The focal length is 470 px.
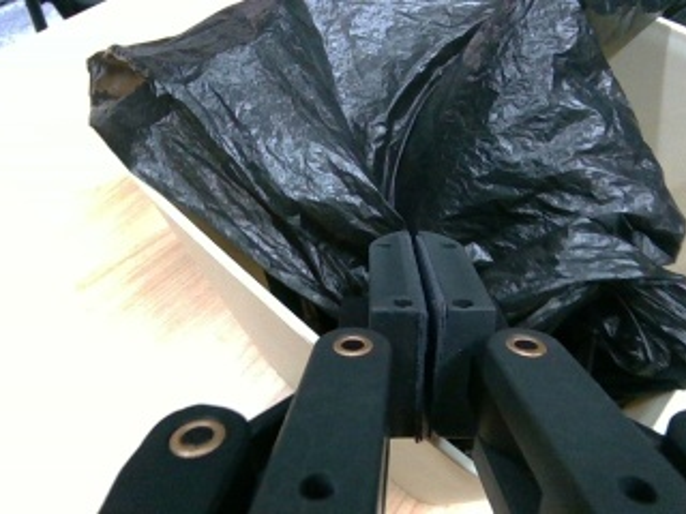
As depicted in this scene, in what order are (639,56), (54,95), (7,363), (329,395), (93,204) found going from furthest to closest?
1. (54,95)
2. (93,204)
3. (7,363)
4. (639,56)
5. (329,395)

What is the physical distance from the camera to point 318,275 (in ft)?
0.372

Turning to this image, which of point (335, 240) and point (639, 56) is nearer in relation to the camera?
point (335, 240)

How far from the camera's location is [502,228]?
4.62 inches

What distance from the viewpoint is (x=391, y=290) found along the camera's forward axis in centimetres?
8.4

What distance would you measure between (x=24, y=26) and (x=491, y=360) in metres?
1.886

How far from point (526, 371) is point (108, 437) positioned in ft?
0.732

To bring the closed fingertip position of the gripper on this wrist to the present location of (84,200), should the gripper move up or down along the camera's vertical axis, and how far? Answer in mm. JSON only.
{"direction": "up", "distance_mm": 43}

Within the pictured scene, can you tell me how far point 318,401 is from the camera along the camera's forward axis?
6.1cm

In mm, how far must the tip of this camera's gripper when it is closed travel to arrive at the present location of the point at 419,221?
22

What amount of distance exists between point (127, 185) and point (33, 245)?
6.5 centimetres

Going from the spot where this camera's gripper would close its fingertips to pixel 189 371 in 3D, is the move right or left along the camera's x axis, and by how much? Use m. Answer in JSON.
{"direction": "left", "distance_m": 0.094}

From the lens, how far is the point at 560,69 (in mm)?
127

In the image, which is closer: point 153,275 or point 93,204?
point 153,275

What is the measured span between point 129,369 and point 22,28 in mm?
1701

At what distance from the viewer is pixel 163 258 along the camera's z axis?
27.9cm

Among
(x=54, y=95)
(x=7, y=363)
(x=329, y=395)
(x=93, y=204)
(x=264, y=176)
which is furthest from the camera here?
(x=54, y=95)

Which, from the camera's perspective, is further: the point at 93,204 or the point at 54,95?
the point at 54,95

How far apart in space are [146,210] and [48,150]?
0.323 ft

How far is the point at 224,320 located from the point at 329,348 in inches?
7.67

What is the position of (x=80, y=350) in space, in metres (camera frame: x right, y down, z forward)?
(-0.138, 0.049, 0.250)

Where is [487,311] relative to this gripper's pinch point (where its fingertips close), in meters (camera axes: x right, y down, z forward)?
(0.008, 0.003, -0.035)

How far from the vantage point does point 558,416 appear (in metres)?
0.056

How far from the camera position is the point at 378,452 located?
2.04 inches

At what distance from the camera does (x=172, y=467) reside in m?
0.053

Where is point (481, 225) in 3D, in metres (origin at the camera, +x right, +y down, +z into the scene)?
(0.036, -0.008, 0.120)

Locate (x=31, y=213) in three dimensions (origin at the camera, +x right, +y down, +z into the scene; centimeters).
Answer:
(-19.6, -2.8, 30.1)
